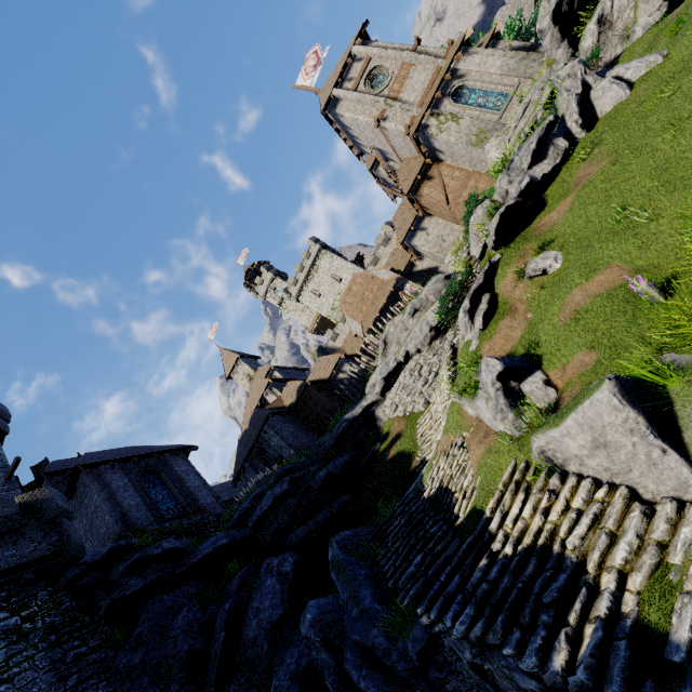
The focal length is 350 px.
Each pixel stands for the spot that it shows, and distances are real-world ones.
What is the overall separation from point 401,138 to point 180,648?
32.0 meters

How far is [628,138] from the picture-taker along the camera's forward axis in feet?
33.9

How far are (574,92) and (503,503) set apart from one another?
14337mm

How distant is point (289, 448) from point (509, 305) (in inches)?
797

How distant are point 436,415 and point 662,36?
16083 millimetres

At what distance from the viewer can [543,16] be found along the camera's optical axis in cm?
1678

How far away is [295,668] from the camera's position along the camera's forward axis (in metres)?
11.8

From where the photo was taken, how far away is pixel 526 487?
300 inches

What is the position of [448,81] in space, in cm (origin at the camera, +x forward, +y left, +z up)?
(2352, -694, 1797)

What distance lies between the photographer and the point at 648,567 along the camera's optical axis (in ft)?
16.0

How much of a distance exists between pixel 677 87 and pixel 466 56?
58.8ft

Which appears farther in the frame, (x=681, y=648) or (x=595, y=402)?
(x=595, y=402)

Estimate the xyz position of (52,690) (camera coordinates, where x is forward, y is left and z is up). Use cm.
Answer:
(1112, 943, -1107)

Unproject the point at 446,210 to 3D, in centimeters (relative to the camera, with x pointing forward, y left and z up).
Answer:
(2650, -766, 1039)

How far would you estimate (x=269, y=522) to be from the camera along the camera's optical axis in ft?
55.5

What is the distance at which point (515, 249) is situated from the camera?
1268 cm

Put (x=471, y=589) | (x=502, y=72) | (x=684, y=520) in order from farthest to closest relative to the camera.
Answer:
(x=502, y=72)
(x=471, y=589)
(x=684, y=520)

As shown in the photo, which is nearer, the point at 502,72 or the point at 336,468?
the point at 336,468

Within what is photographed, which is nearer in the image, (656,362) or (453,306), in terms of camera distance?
(656,362)

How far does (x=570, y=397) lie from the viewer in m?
7.68

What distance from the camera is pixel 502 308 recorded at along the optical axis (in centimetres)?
1228

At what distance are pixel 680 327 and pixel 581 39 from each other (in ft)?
59.2

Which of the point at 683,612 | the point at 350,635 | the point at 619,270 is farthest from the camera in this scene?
the point at 350,635
